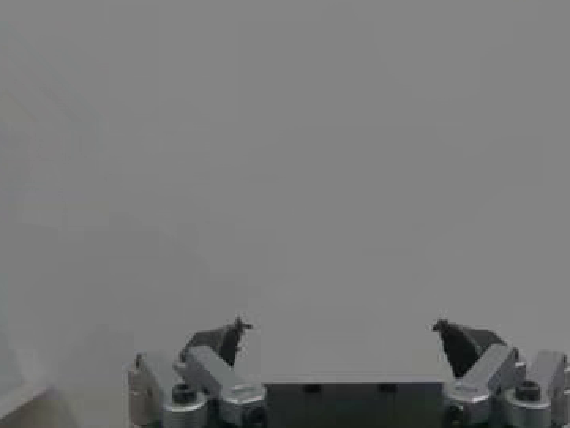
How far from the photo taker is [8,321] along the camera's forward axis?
2.176ft

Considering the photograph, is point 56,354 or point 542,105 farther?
point 56,354

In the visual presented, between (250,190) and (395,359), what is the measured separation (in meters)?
0.272

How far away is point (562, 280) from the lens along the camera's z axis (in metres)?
0.607

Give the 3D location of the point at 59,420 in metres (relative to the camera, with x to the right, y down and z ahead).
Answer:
(-0.284, 0.261, 0.670)

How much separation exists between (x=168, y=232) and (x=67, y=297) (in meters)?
0.152

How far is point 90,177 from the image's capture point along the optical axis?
2.100 ft

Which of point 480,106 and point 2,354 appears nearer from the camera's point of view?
point 480,106

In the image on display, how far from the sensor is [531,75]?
58.6 centimetres

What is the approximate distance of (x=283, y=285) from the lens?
2.077ft

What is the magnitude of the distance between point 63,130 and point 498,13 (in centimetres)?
53.0

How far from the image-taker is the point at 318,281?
629mm

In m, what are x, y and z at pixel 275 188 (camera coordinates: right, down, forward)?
(-0.010, -0.030, 0.623)

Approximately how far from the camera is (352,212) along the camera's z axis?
61.8 cm

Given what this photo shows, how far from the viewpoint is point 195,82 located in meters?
0.620

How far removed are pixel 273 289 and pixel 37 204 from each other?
307mm

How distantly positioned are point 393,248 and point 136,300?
32.1 cm

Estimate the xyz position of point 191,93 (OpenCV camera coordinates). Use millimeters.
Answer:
(-109, -142, 621)

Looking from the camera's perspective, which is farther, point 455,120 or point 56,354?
point 56,354

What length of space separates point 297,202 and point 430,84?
0.208 meters

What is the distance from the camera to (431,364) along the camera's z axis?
2.064ft
